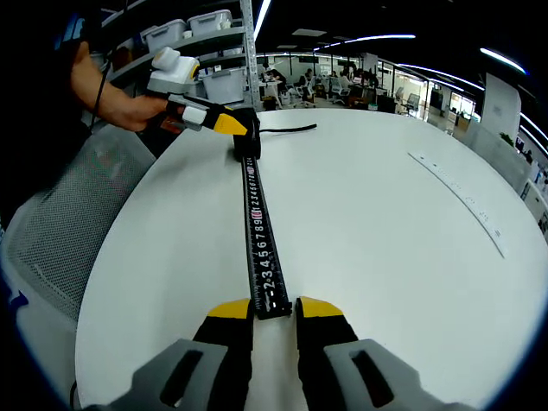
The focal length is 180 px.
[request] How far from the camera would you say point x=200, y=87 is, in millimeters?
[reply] Its depth is about 1097mm.
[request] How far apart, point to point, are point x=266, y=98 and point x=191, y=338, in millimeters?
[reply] About 4704mm apart.
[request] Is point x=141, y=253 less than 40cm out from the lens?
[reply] yes
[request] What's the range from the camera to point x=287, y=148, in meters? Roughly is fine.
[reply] 0.34m, roughly.
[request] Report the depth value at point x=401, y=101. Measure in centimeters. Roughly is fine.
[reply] Point x=401, y=101 sits about 383cm away.
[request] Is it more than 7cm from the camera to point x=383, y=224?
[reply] yes
